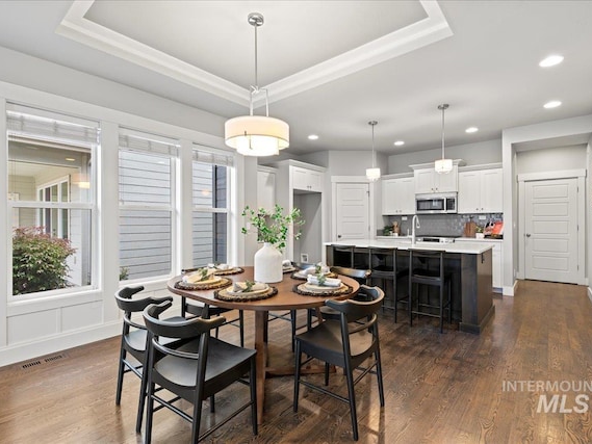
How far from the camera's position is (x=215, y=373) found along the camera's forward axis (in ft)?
5.40

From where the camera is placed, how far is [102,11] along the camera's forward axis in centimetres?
255

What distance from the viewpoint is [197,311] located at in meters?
2.75

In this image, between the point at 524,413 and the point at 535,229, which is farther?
the point at 535,229

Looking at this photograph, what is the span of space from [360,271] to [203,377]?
176 centimetres

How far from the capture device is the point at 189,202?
13.6ft

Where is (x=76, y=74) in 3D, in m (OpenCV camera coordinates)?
(-2.21, -1.49, 3.21)

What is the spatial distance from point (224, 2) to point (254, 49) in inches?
25.1

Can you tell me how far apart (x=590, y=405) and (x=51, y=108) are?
16.4ft

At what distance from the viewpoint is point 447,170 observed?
4599 mm

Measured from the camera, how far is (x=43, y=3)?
90.1 inches

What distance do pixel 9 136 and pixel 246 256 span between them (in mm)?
3024

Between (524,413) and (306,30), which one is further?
(306,30)

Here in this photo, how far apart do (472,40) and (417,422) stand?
9.68 feet

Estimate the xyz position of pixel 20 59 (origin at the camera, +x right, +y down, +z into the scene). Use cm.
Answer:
(-250, -147, 288)

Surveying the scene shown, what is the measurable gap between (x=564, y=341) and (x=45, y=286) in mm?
5244

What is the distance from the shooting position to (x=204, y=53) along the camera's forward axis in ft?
10.3

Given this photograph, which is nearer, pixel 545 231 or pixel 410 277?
pixel 410 277

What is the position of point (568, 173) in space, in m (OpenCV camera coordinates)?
(5.04, -0.90, 5.84)

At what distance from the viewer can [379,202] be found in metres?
7.03

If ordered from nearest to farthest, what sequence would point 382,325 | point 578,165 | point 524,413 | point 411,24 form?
point 524,413, point 411,24, point 382,325, point 578,165

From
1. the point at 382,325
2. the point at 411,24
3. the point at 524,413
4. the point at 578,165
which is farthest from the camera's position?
the point at 578,165

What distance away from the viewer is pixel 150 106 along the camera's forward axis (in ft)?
12.4
